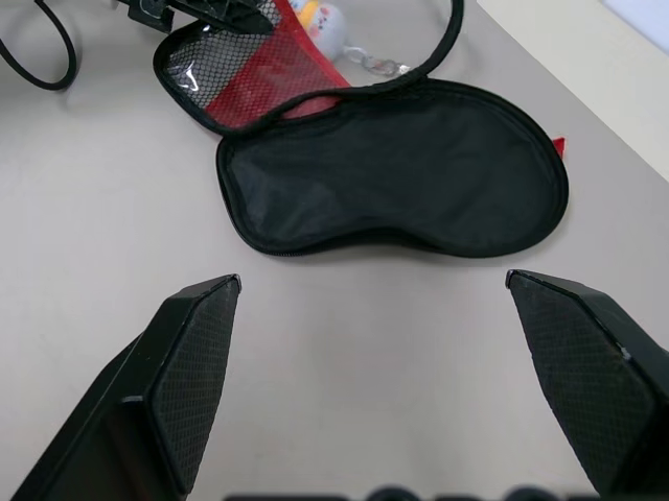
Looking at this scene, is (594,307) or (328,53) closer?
(594,307)

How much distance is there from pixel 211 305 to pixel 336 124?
0.261 metres

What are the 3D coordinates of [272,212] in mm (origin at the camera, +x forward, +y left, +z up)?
(269, 38, 25)

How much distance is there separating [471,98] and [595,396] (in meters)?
0.338

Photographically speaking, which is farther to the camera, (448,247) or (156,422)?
(448,247)

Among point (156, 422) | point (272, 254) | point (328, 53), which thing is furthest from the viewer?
point (328, 53)

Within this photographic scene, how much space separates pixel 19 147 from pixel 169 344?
27.9cm

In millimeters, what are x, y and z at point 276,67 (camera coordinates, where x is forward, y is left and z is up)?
(330, 44, 148)

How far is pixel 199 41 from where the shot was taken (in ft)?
1.082

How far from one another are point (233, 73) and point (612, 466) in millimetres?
334

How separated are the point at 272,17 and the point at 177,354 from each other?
33.8 cm

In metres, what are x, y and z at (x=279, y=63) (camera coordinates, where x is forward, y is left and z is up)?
(0.331, 0.041, 0.152)

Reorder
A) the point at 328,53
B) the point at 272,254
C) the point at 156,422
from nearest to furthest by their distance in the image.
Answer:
the point at 156,422
the point at 272,254
the point at 328,53

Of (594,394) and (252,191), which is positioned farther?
(252,191)

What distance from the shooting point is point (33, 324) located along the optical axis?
0.210 m

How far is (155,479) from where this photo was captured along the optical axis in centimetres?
6.5

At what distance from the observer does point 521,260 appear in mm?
292

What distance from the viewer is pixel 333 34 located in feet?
1.183

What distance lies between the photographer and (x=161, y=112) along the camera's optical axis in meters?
0.300

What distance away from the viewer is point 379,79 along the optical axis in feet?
1.195

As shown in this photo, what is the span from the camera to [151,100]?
0.303 metres

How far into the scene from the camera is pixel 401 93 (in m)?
0.347

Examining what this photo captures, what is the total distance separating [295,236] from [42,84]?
0.217 metres
